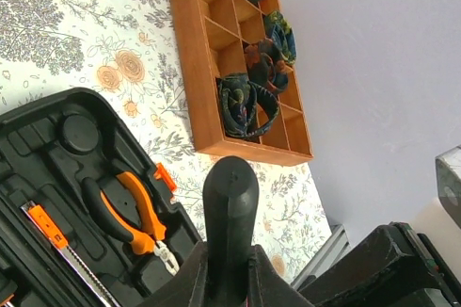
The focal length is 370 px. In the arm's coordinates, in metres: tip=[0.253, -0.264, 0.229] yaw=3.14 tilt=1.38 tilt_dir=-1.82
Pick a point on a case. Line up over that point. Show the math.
Case: pixel (46, 170)
Going straight down, the gripper lands at: (16, 291)
Error right in the picture ≈ 0.007 m
Error up in the picture ≈ 0.102 m
Picture right, in the arm's axes = (cos(yaw), sin(yaw)) = (cos(3.14), sin(3.14)) = (-1.000, 0.002)
Picture up, in the arm's axes = (-sin(yaw), cos(yaw)) = (-0.002, -1.000)
Move = error right × picture right + error up × picture up = 0.007 × (-1.000, 0.002) + 0.102 × (-0.002, -1.000) = (-0.007, -0.102) m
New position = tip + move = (0.253, -0.264) + (-0.007, -0.102) = (0.246, -0.366) m
Length of the move = √((-0.007)² + (-0.102)²) = 0.102 m
Lined up already (within 0.02 m)? 0.102 ≥ 0.02, so no
